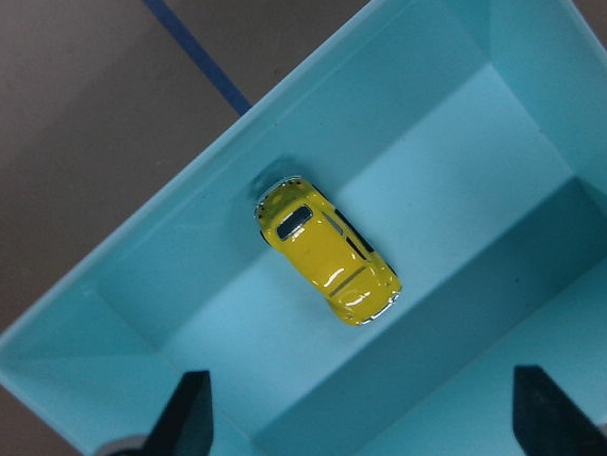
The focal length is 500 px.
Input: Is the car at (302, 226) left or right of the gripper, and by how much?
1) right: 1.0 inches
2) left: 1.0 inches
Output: 2) left: 1.0 inches
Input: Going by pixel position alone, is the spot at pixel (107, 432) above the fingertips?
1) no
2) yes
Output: 1) no
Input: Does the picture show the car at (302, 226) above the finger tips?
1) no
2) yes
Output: 2) yes
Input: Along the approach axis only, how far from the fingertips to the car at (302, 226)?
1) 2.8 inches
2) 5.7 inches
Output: 2) 5.7 inches
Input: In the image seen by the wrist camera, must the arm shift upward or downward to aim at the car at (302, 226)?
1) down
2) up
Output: 2) up
